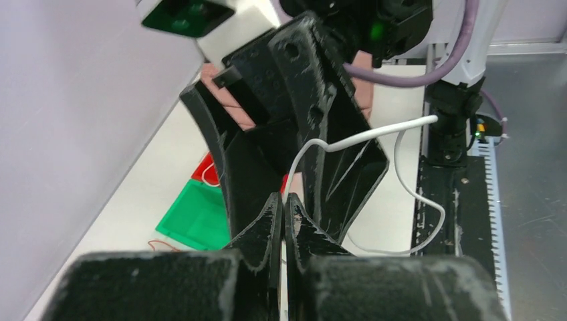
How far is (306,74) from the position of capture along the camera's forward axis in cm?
14.0

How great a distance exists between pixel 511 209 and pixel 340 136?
18.79 inches

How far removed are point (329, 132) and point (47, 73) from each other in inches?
27.65

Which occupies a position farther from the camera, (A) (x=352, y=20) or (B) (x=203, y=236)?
(B) (x=203, y=236)

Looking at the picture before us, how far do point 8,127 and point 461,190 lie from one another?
0.86 m

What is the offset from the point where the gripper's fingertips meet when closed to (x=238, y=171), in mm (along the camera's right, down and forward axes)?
(-32, -12, 47)

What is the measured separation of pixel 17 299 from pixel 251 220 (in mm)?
694

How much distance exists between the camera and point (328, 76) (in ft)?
0.49

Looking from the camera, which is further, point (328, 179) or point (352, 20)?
point (352, 20)

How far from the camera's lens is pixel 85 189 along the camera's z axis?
27.23 inches

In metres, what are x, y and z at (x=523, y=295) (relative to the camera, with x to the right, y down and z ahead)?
(0.338, 0.192, 0.410)

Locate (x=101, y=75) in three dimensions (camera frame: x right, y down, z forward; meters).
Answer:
(-0.458, -0.210, 0.701)

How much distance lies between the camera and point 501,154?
1.787ft

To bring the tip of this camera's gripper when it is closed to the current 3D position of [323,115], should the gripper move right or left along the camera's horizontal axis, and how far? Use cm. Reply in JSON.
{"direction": "right", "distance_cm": 1.9}

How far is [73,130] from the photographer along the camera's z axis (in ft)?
2.15

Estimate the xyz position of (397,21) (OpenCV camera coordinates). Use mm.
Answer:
(89, -114, 233)

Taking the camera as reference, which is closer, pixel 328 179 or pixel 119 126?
pixel 328 179

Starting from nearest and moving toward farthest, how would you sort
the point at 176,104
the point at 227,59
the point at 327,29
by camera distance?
the point at 227,59 → the point at 327,29 → the point at 176,104

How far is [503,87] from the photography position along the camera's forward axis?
64.1 centimetres

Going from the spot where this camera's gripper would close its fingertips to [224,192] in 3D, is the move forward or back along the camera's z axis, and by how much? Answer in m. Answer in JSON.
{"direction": "forward", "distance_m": 0.042}

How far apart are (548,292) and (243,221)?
1.557ft

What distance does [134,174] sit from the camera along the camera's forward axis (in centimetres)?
75.4

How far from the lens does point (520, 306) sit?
40.3 cm

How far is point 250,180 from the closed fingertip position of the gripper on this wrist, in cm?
6.0

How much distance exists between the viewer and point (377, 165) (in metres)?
0.18

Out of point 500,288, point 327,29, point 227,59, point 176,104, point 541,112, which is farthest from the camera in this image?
point 176,104

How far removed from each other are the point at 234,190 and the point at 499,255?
464mm
